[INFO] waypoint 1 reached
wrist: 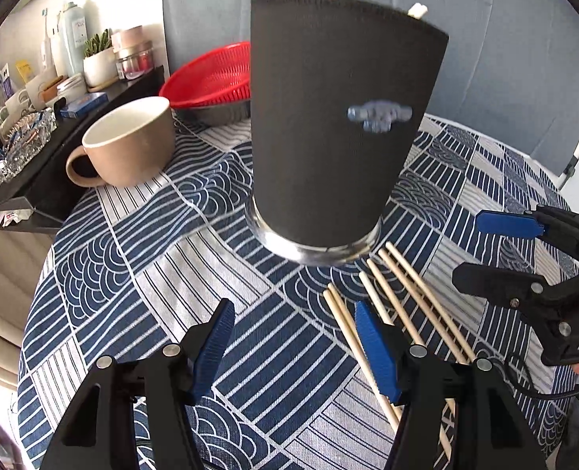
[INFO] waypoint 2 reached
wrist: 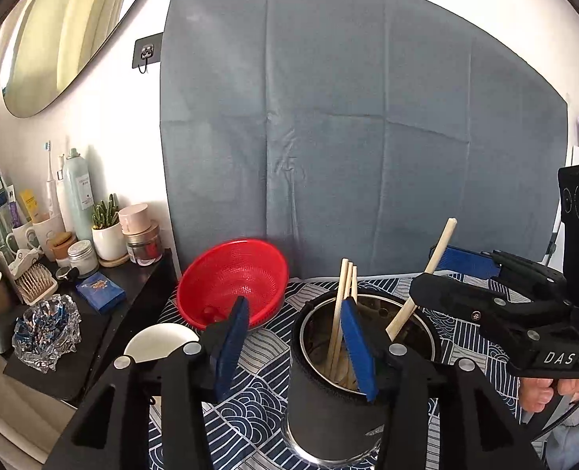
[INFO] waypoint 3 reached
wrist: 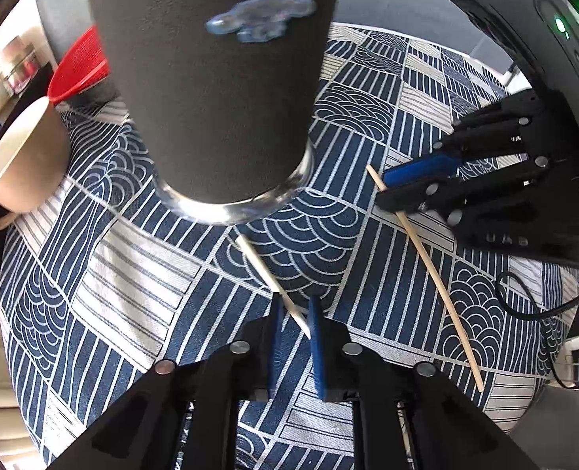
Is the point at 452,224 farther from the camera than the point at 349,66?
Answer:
No.
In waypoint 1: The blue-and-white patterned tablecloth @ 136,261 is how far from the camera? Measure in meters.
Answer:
0.162 metres.
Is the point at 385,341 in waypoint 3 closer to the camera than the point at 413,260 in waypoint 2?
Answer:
Yes.
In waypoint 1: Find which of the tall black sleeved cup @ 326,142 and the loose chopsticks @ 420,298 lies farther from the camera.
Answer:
The loose chopsticks.
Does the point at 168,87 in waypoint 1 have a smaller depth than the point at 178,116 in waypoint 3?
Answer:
No.
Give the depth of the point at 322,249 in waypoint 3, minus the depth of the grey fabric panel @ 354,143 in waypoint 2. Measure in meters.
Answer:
-0.227 metres.
